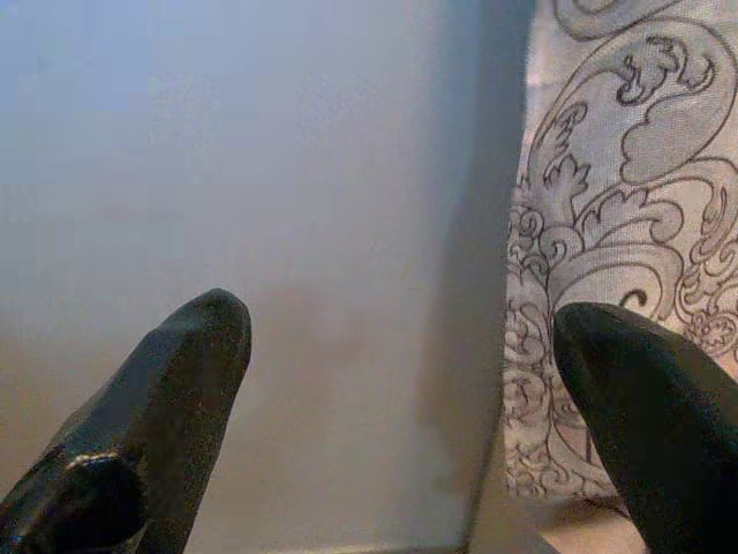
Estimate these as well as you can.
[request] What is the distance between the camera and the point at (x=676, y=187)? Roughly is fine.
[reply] 10 in
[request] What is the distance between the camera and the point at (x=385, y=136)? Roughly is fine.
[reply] 15 in
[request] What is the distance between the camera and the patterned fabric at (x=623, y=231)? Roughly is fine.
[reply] 10 in
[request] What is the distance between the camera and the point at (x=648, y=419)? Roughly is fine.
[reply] 3 in
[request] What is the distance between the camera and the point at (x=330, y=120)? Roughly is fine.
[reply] 15 in
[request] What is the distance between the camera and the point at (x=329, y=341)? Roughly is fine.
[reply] 19 in
